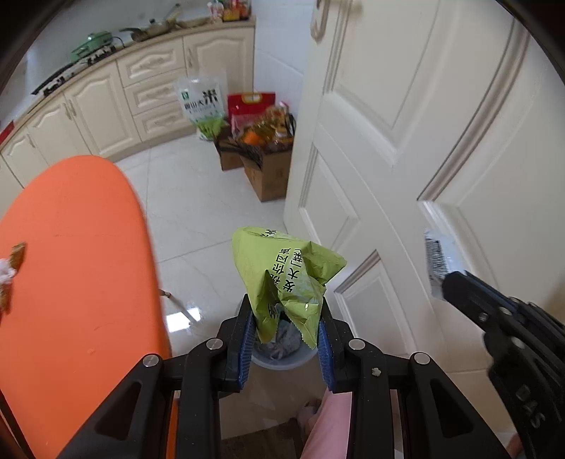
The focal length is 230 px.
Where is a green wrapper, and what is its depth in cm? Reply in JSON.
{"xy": [281, 268], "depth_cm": 10.9}
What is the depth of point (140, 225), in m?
0.171
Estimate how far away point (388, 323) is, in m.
0.438
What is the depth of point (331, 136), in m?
0.459
